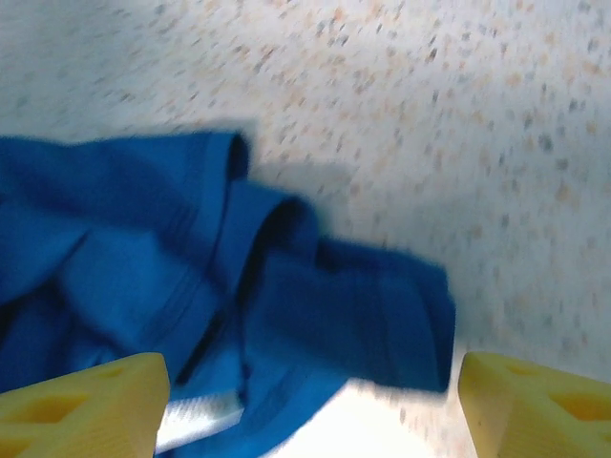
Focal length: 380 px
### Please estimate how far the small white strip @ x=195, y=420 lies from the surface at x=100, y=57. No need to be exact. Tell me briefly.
About 155 millimetres.

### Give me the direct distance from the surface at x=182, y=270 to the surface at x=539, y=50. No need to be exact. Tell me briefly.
Just about 127 millimetres.

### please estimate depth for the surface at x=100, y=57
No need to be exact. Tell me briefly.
Depth: 163 millimetres.

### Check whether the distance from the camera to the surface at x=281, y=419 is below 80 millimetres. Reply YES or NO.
NO

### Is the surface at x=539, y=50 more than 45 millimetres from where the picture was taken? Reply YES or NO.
YES

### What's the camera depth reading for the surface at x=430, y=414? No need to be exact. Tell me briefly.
Looks like 119 millimetres.

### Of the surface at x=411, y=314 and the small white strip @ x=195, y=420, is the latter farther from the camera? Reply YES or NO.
YES

